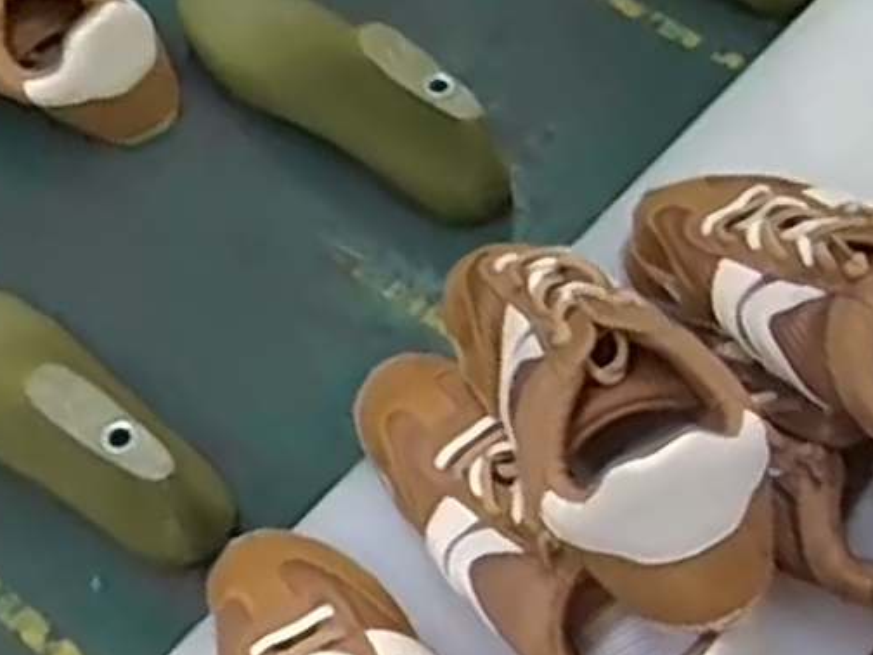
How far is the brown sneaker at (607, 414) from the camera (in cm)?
50.1
